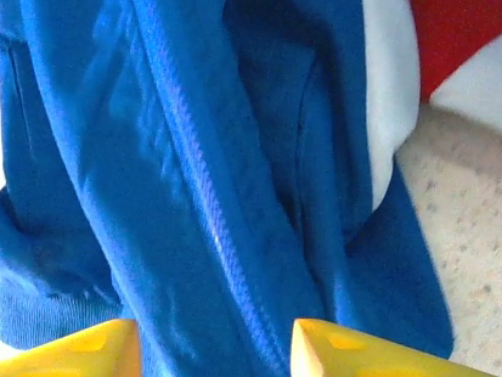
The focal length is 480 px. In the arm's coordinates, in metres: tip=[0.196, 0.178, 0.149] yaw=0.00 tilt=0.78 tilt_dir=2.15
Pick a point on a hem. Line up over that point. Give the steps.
Hem: pixel (62, 297)
Spot straight below the gripper: (318, 305)
Gap right in the image ≈ -0.143 m
Gap up in the image ≈ -0.006 m
Image right, in the arm's axes = (cos(yaw), sin(yaw)) = (cos(0.00), sin(0.00)) = (1.000, 0.000)
Image up, in the arm's axes = (-sin(yaw), cos(yaw)) = (0.000, 1.000)
Move = gap right × image right + gap up × image up = -0.143 × (1.000, 0.000) + (-0.006) × (0.000, 1.000) = (-0.143, -0.006) m
Goal = tip + move = (0.196, 0.178) + (-0.143, -0.006) = (0.053, 0.172) m
Length of the move = √((-0.143)² + (-0.006)²) = 0.143 m
Lined up before moving (within 0.02 m)? 0.143 ≥ 0.02, so no
